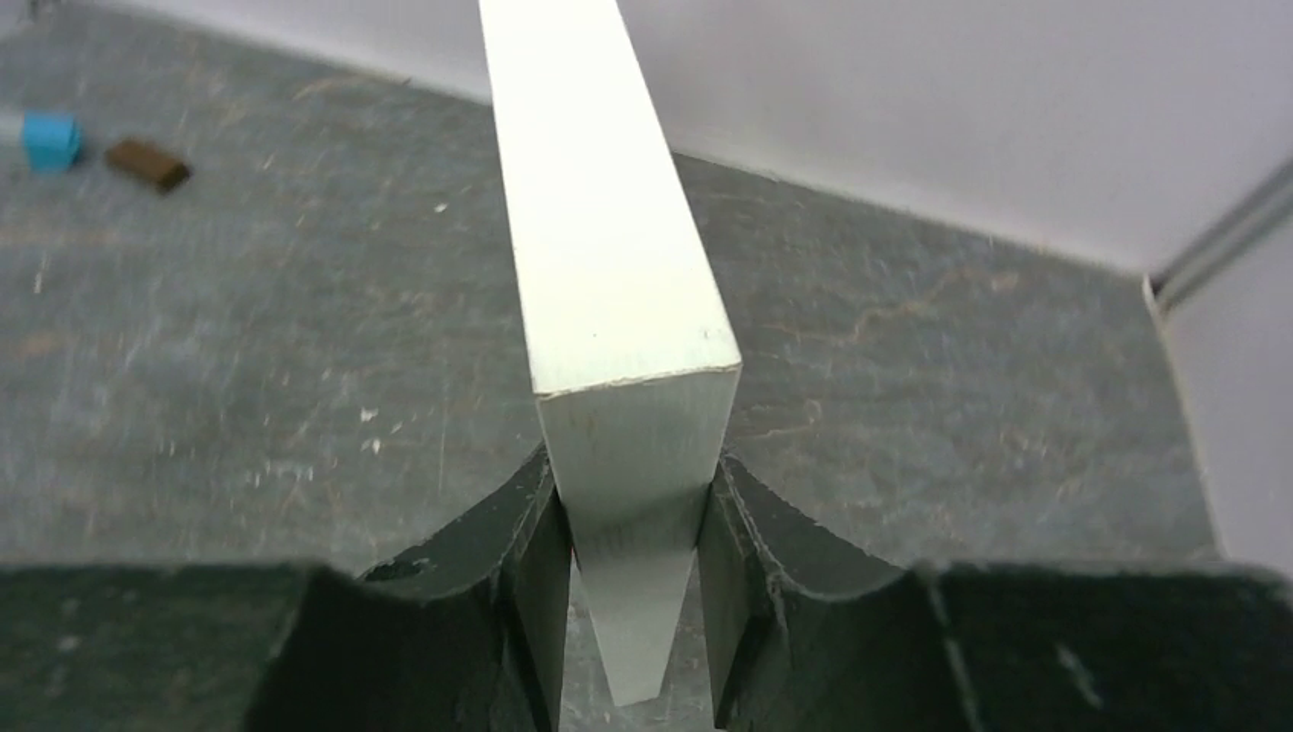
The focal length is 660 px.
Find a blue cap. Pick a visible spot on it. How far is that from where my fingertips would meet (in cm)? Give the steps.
Where the fingertips would meet: at (636, 443), depth ≈ 15.0 cm
Blue cap: at (51, 136), depth ≈ 51.9 cm
Forward = object depth − fingertip depth = 51.9 − 15.0 = 36.9 cm
Right of the fingertips ≈ -46.8 cm
Down from the fingertips ≈ -20.1 cm
Distance = √(forward² + right² + down²) = √(36.9² + (-46.8)² + (-20.1)²) = 62.9 cm
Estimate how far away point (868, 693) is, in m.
0.040
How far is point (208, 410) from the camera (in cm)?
43.2
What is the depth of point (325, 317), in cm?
48.4
